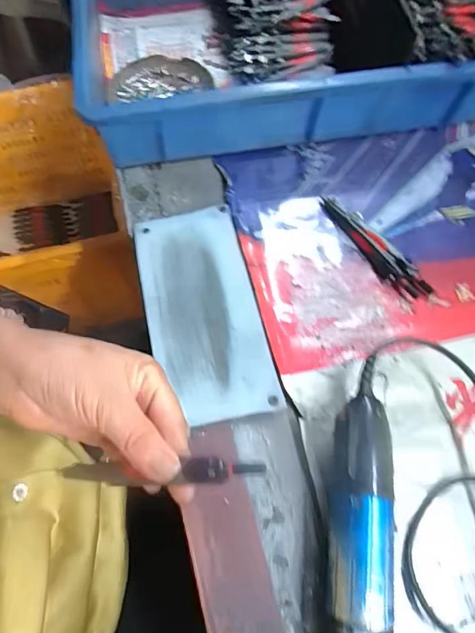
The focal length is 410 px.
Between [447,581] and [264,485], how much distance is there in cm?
13.4

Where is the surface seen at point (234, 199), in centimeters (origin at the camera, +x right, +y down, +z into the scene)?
(-0.5, -11.6, 39.9)

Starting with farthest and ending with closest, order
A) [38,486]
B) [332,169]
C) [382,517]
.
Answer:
1. [332,169]
2. [38,486]
3. [382,517]

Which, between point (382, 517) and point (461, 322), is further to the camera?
point (461, 322)

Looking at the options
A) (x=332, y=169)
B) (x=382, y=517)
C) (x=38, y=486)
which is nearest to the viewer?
(x=382, y=517)

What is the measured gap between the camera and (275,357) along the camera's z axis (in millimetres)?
336

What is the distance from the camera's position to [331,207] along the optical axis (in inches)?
15.96

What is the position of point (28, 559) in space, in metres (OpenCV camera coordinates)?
(-0.152, 0.176, 0.282)

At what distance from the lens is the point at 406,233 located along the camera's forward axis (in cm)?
40.1

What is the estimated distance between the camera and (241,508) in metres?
0.290

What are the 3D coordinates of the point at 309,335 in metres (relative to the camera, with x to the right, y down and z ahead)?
(0.059, 0.016, 0.350)

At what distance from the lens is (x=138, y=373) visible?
0.243 meters

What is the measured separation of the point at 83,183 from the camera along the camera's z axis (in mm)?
841

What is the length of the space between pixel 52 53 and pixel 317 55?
1003 mm

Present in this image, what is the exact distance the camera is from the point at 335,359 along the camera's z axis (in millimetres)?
343

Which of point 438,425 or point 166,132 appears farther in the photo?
point 166,132

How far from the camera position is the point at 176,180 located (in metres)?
0.413

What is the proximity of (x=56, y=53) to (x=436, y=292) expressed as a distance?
1.241 meters

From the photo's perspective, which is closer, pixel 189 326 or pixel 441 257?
pixel 189 326

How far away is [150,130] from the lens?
0.362 metres

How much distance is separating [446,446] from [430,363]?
0.216 feet

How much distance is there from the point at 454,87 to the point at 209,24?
30.6 cm

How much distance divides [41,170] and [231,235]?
0.620 m
